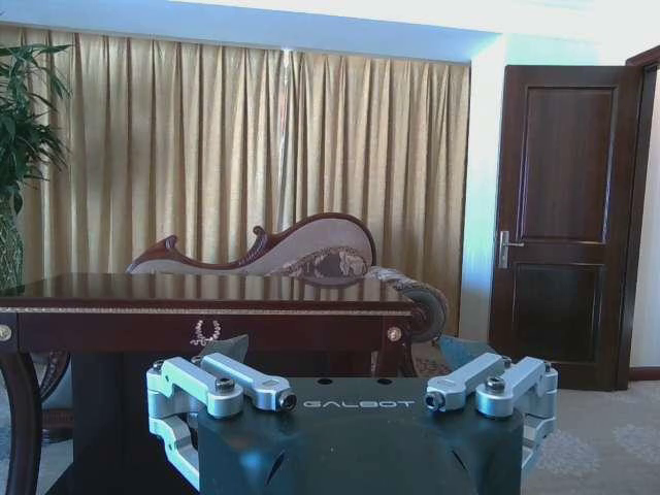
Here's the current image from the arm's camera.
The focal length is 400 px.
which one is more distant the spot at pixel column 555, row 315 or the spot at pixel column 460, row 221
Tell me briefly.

The spot at pixel column 460, row 221, I'd say.

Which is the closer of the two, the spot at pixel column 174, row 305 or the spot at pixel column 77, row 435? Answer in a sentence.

The spot at pixel column 174, row 305 is the nearer one.

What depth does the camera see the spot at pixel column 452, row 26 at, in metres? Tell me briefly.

Approximately 2.51m.

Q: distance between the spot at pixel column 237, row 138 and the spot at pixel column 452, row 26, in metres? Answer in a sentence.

The distance is about 1.70m.

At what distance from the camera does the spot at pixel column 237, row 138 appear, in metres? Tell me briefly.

Looks like 3.15m.

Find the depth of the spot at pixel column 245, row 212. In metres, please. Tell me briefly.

Around 3.24m.

